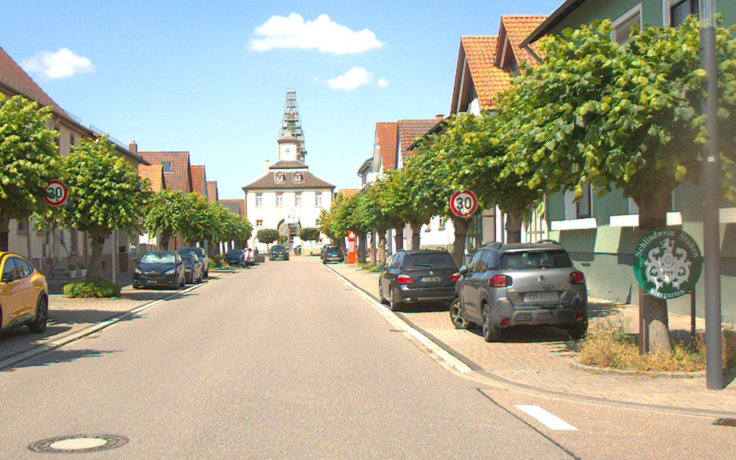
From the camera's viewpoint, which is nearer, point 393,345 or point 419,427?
point 419,427

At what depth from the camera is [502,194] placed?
19854 mm

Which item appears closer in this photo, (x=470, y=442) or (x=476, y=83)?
(x=470, y=442)

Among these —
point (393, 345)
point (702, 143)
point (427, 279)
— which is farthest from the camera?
point (427, 279)

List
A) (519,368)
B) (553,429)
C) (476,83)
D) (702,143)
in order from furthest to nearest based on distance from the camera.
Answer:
(476,83) > (519,368) > (702,143) > (553,429)

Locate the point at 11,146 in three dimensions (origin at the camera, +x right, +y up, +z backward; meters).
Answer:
(-7.71, 1.73, -20.00)

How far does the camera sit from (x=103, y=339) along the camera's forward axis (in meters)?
18.1

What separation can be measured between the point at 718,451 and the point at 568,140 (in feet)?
18.4

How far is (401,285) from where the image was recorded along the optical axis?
2321 cm

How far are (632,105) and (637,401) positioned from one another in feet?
11.4

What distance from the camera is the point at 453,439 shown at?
305 inches

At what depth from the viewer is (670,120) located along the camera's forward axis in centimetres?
1146

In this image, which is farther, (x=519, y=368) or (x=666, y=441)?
(x=519, y=368)

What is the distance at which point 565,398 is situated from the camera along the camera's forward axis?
10.5 m

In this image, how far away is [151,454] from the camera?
6.88 metres

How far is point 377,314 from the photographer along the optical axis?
23.3 m

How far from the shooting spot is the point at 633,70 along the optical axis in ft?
38.2

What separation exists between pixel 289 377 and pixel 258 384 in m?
0.78

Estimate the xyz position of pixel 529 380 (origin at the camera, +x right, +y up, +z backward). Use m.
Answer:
(2.01, -1.78, -11.87)

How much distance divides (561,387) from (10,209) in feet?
46.6

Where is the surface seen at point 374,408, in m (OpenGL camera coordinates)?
(0.06, -1.65, -9.10)

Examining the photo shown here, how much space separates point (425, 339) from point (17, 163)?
9843 millimetres

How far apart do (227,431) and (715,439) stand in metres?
4.05
